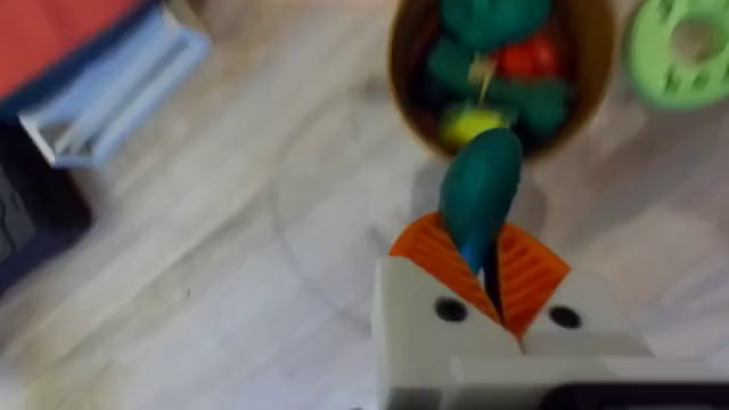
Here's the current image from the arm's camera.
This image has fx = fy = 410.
measured depth of point (203,249) - 43.0 cm
range to the brown bucket at (399,68) - 28.7 cm
camera depth of point (107,213) - 44.8 cm
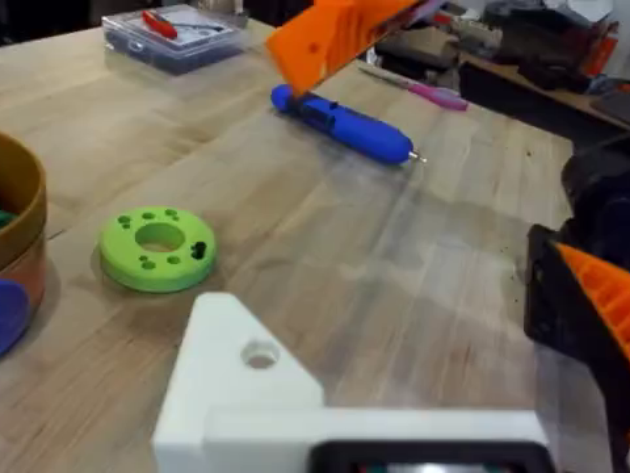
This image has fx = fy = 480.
measured depth of the blue screwdriver at (344,121) - 61.4 cm
range to point (103,344) - 31.6 cm
camera depth of point (498,24) - 197.7 cm
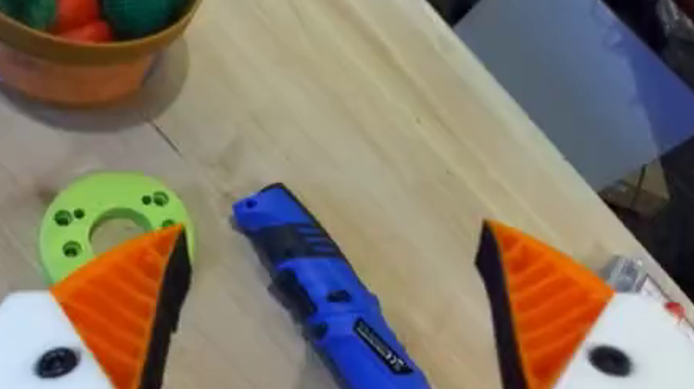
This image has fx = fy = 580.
measured depth of point (675,163) - 231.0 cm
range to the screwdriver at (336,311) - 37.2 cm
camera depth of point (622,353) - 12.2 cm
